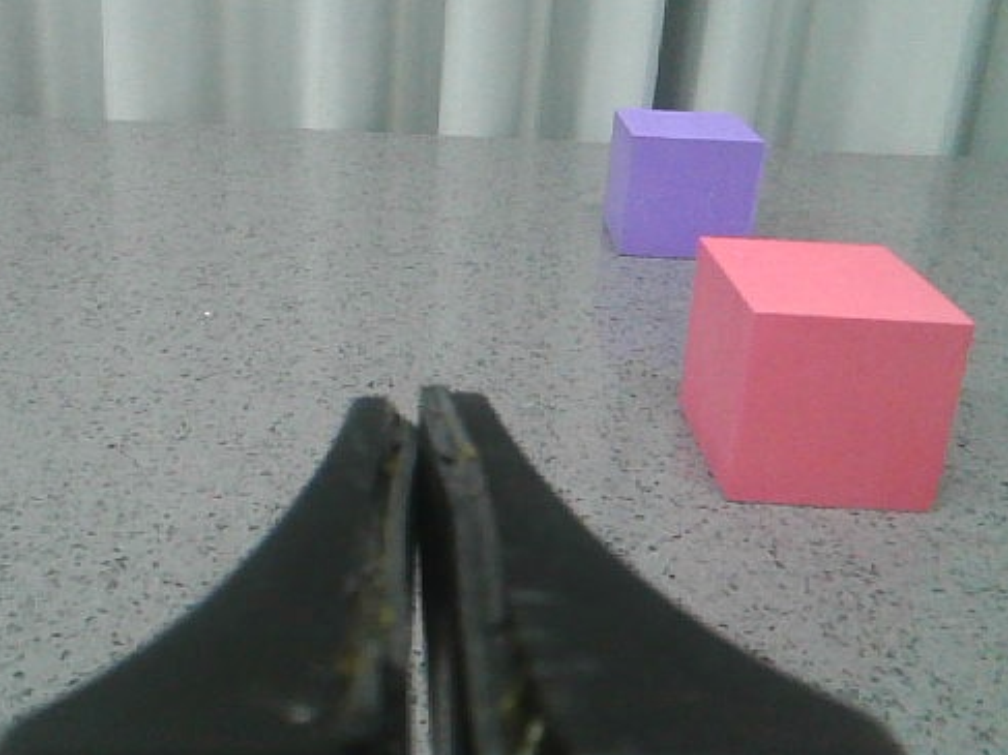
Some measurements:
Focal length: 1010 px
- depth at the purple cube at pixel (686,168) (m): 0.474
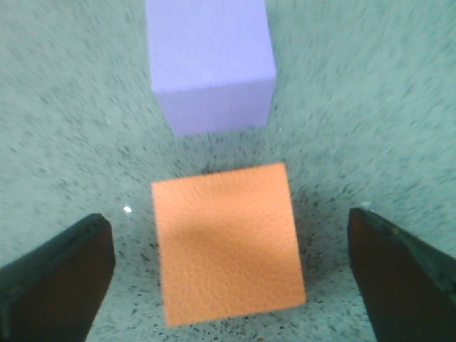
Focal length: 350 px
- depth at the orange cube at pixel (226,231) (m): 0.145
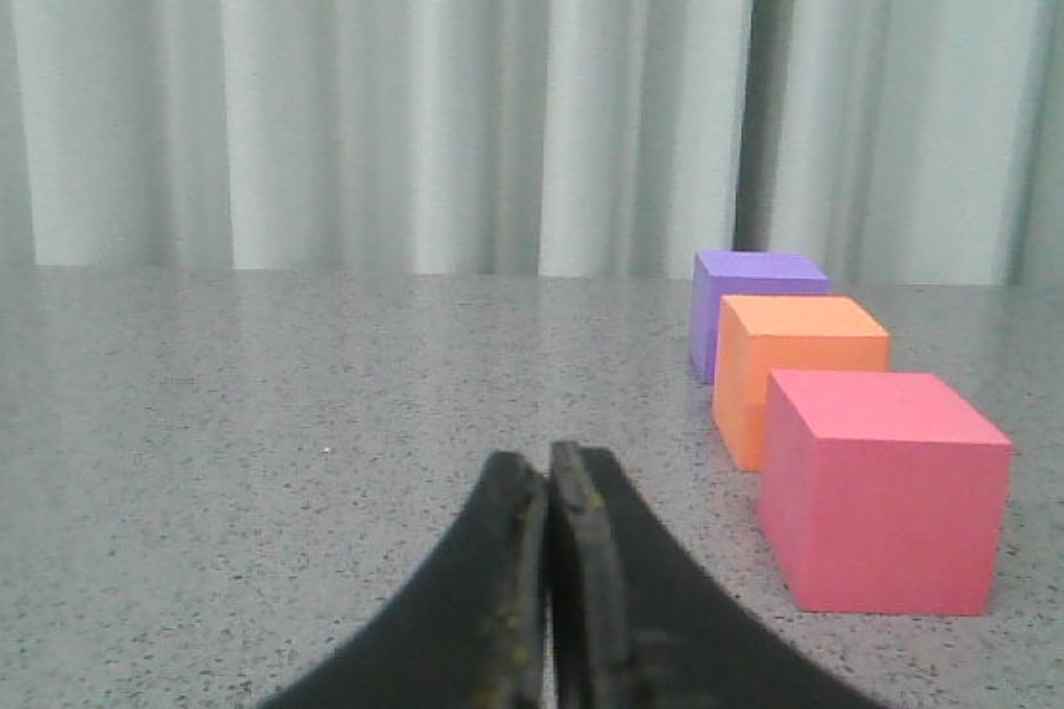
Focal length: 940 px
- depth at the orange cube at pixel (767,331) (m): 0.388
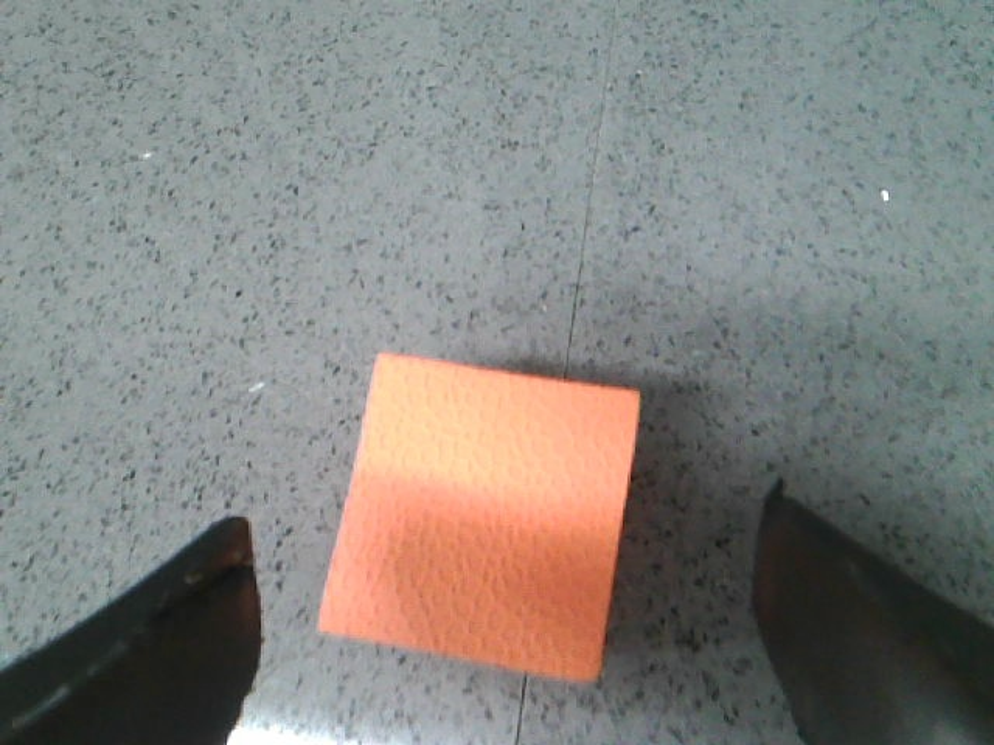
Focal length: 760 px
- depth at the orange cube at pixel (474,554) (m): 0.159
